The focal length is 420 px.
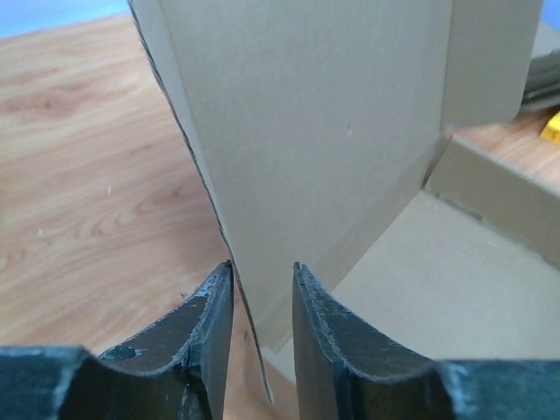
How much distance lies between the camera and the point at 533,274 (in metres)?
0.36

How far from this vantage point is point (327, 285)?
303mm

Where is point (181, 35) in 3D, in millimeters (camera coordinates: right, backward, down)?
(-32, -136, -56)

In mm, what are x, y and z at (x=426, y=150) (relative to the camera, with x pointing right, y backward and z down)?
(122, -358, -50)

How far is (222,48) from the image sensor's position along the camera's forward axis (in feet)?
0.50

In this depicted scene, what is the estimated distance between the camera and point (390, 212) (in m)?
0.35

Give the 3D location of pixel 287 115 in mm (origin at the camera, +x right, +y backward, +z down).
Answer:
(3, -195, -43)

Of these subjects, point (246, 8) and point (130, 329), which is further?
point (130, 329)

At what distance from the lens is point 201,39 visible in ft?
0.47

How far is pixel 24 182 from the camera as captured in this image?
35.0cm

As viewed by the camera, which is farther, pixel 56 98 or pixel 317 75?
pixel 56 98

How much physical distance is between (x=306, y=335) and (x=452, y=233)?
0.32 m

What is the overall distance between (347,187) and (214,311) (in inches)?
7.19

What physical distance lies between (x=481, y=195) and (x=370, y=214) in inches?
4.90

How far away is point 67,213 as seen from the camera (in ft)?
1.10

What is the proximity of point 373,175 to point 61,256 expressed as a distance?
236mm

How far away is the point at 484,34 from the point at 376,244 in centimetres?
17.4

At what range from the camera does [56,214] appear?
0.33 meters

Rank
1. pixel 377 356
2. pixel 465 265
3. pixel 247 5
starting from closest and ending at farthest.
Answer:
pixel 377 356 < pixel 247 5 < pixel 465 265

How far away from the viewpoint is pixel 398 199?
36.0 cm

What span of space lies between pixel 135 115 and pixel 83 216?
0.449 feet

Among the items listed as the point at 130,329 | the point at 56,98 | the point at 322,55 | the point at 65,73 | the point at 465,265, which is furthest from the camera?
the point at 65,73
